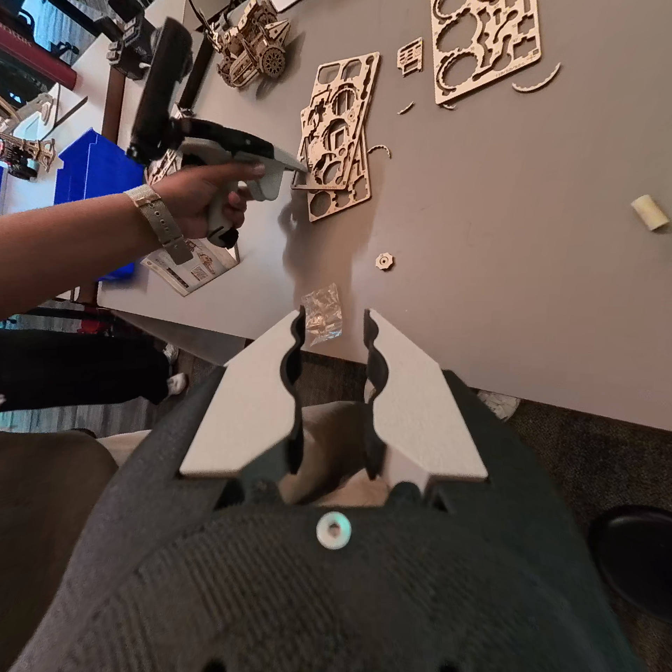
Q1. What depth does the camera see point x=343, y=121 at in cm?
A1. 36.9cm

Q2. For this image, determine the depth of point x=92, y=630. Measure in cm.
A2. 3.9cm

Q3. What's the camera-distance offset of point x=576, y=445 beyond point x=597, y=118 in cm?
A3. 53.0cm

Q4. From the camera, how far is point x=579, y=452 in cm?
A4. 75.8cm

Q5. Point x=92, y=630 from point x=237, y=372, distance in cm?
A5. 6.0cm

